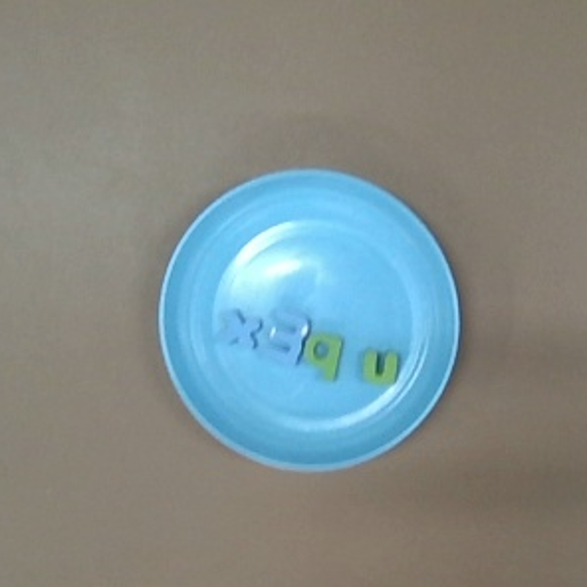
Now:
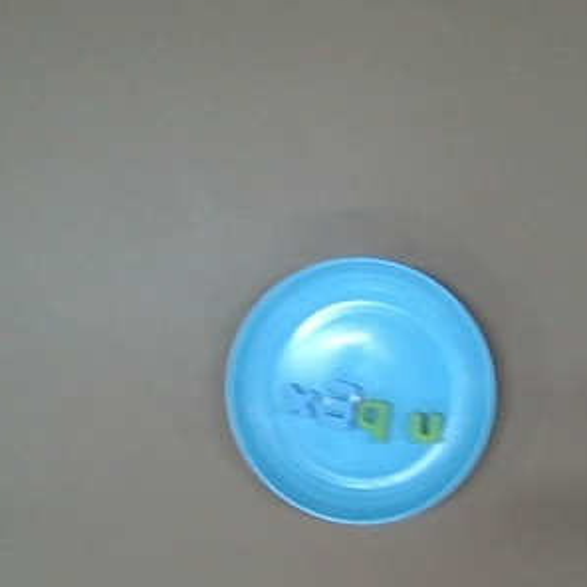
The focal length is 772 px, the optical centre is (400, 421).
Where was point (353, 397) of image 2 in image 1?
[302, 329]
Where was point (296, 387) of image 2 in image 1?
[239, 315]
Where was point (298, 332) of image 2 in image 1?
[243, 252]
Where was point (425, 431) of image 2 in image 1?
[379, 370]
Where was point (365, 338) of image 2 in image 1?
[318, 263]
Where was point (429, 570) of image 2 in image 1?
[374, 521]
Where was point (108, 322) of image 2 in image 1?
[17, 224]
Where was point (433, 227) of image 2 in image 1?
[401, 143]
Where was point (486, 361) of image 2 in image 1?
[453, 298]
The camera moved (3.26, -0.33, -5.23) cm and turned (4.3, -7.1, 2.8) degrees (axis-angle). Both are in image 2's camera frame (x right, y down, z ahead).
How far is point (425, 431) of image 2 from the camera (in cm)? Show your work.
In image 1: (379, 370)
Lens distortion: small
With the camera's turn undone = (379, 370) rotated by (-4.3, 7.1, -2.8) degrees = (474, 427)
Disparity in x = 474 − 425 = 49 px
Pixels from centre = 474 − 400 = 74 px
Depth = (focal length × move right − pixels from centre × move ahead) / disparity = (772 × 3.26 − 74 × (-5.23)) / 49 = (2516.72 − (-387.02)) / 49 = 2903.74 / 49 = 59.3 cm
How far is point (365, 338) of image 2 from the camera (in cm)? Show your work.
In image 1: (318, 263)
Lens distortion: small
With the camera's turn undone = (318, 263) rotated by (-4.3, 7.1, -2.8) degrees = (408, 325)
Disparity in x = 408 − 365 = 43 px
Pixels from centre = 408 − 400 = 8 px
Depth = (focal length × move right − pixels from centre × move ahead) / disparity = (772 × 3.26 − 8 × (-5.23)) / 43 = (2516.72 − (-41.84)) / 43 = 2558.56 / 43 = 59.5 cm
